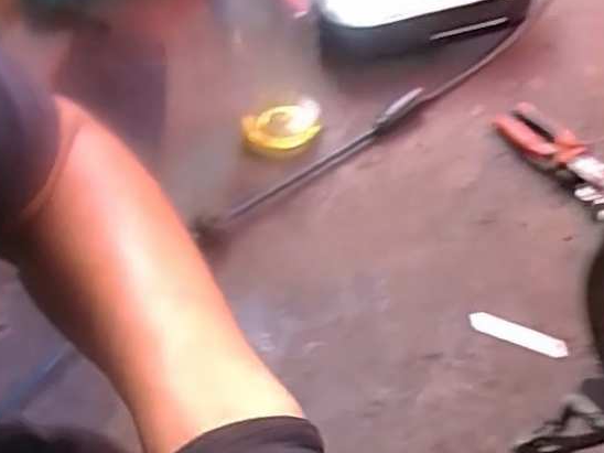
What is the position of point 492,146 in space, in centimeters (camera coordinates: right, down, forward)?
(27.0, -11.4, 107.0)

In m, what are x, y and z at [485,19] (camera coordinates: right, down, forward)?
(0.271, -0.306, 1.118)

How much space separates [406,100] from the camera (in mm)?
1103

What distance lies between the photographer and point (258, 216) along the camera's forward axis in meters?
1.045

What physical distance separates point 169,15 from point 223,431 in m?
0.950

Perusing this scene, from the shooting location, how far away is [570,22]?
3.975 ft

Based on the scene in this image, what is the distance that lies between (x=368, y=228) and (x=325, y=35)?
1.120 ft

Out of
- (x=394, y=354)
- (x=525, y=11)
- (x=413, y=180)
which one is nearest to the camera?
(x=394, y=354)

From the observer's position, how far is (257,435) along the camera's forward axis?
253mm

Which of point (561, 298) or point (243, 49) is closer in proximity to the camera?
point (561, 298)

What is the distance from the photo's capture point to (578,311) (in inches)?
34.75

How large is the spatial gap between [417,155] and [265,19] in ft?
0.985

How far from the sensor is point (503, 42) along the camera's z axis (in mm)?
1223

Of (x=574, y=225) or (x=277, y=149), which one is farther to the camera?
(x=277, y=149)

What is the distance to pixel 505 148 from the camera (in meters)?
1.063

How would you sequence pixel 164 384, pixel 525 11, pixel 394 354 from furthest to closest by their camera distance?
1. pixel 525 11
2. pixel 394 354
3. pixel 164 384

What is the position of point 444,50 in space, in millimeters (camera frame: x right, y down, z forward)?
(236, -291, 1249)

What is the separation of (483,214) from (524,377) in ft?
0.759

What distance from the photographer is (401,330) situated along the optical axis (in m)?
0.883

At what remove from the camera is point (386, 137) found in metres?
1.081

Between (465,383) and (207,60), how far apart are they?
1.977 ft

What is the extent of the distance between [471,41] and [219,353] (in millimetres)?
1053

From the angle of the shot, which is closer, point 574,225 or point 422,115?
point 574,225
